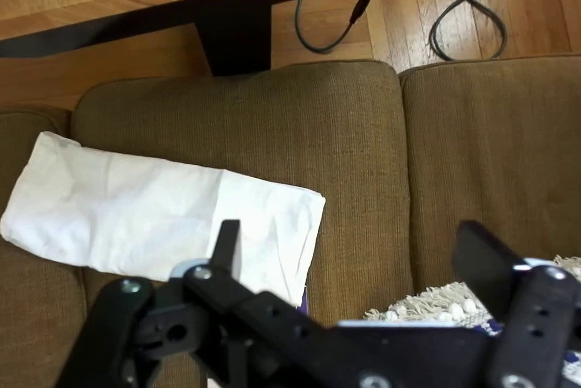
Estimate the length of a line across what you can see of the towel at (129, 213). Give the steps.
True size ≈ 45.8 cm
Opposite edges: (13, 189), (313, 252)
Size in the image = √((313 − 13)² + (252 − 189)²) = 307 px
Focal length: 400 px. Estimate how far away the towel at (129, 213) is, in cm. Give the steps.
Depth = focal length × true size ÷ size in the image = 400 × 45.8 ÷ 307 = 59.7 cm
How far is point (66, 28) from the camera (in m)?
0.427
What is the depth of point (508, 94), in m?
0.633
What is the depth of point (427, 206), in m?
0.623
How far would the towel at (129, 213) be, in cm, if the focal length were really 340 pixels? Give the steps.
Depth = focal length × true size ÷ size in the image = 340 × 45.8 ÷ 307 = 50.7 cm
